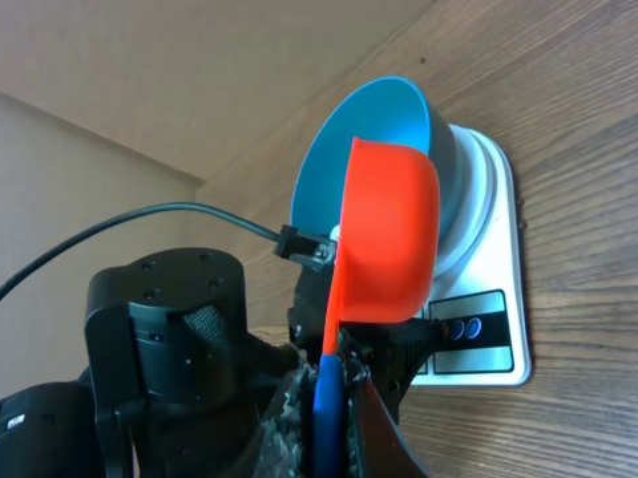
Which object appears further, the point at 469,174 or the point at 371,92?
the point at 371,92

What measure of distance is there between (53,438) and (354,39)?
545mm

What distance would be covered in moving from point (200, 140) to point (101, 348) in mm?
724

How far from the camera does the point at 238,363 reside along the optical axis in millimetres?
211

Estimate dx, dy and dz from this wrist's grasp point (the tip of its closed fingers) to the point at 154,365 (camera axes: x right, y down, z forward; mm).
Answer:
(-76, 21, 97)

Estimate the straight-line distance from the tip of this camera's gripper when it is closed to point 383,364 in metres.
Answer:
0.16

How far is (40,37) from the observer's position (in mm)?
650

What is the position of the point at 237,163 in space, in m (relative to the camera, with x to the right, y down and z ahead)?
(-0.166, -0.154, 0.896)

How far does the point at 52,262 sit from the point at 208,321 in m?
0.83

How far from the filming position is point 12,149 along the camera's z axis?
32.84 inches

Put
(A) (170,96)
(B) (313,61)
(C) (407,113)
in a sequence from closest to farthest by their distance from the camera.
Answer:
(C) (407,113) → (B) (313,61) → (A) (170,96)

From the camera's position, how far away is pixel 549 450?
256 millimetres

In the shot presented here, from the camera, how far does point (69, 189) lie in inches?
34.99

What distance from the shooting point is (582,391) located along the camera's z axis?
25.1cm

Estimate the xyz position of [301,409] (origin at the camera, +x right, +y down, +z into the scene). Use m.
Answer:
(-0.003, 0.029, 0.074)

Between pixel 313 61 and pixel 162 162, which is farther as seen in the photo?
pixel 162 162

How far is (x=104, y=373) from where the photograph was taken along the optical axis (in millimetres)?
188

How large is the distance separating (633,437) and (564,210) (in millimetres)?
146

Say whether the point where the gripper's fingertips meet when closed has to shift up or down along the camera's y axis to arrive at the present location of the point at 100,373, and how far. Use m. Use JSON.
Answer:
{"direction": "down", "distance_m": 0.023}

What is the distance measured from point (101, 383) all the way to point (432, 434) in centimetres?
24.4

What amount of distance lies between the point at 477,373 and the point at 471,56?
12.09 inches

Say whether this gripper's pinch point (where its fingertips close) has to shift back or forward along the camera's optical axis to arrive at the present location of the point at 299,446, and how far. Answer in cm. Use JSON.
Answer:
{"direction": "back", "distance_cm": 3.2}

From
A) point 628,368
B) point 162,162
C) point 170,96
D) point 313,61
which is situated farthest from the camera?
point 162,162

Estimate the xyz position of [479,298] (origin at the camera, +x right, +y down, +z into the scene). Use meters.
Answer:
(0.115, 0.042, 0.305)

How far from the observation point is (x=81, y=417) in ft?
0.71

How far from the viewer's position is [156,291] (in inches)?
7.49
